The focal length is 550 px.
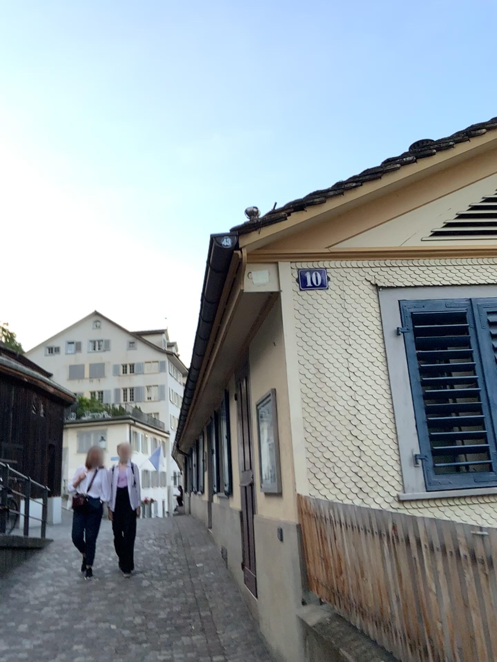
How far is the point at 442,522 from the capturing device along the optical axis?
175cm

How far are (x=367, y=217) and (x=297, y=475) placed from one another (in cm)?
190

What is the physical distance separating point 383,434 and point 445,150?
208 centimetres

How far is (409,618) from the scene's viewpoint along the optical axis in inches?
77.2

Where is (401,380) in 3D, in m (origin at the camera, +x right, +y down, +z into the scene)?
(1.02, 0.37, 3.67)

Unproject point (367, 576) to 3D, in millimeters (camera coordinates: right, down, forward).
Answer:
(510, 1074, 2346)

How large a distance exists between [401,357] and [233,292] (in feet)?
4.32

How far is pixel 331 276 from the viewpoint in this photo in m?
3.88

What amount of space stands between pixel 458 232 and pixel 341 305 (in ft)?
3.40

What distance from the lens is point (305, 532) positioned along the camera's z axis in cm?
324

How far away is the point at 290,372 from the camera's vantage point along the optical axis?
361 centimetres

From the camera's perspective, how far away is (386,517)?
6.91 feet

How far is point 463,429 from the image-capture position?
373 centimetres

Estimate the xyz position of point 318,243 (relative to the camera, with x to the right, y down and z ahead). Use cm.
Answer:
(51, -58, 393)

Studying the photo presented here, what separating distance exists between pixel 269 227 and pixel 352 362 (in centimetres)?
106

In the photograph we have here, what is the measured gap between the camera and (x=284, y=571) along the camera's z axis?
3441 millimetres

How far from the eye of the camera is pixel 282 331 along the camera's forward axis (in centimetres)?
369
